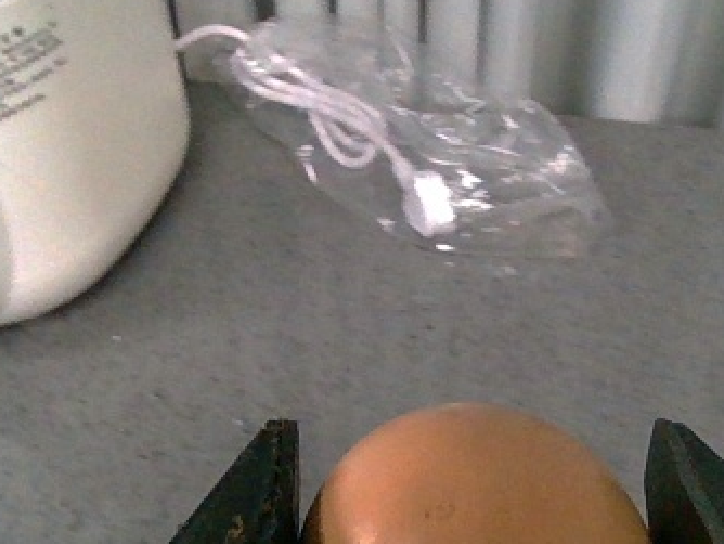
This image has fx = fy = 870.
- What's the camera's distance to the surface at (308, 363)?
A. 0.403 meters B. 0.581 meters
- A.
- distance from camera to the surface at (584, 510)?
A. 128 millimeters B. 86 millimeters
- B.
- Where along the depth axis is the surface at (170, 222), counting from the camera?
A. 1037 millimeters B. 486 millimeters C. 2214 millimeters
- B.
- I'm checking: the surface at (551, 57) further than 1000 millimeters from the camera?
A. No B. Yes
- A.
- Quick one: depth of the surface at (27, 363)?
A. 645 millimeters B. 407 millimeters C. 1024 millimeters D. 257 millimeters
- B.
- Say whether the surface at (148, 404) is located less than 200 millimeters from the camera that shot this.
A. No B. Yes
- A.
